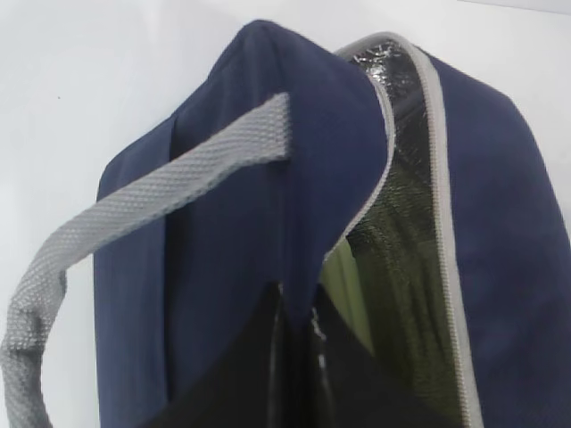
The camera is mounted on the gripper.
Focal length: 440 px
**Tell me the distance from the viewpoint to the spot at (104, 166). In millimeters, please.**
Around 320 millimeters.

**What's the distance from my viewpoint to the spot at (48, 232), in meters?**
Around 0.29 meters.

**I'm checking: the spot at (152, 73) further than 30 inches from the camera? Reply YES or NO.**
NO.

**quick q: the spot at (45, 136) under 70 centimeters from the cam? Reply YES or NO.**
YES.

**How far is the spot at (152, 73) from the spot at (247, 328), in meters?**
Around 0.32 meters.

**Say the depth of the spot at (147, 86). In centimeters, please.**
Around 35 centimeters.

